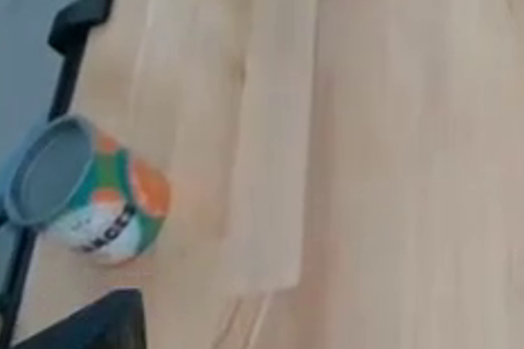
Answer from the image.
Let me know the length of the can.
Answer:
I'd guess 8.2cm.
would the can be more than 3cm across
Answer:
yes
